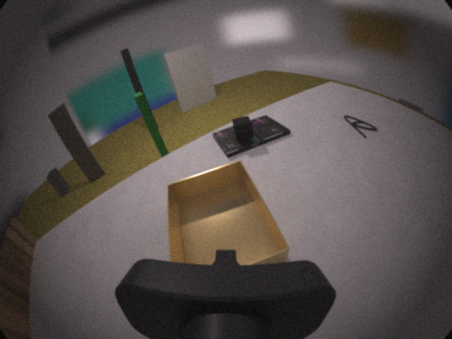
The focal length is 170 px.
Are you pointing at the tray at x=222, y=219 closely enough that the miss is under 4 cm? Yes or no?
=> yes
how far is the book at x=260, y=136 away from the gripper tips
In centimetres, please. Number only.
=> 31.4
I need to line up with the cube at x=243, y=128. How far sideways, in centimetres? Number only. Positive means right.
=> 3.8
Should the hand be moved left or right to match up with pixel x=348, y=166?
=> right
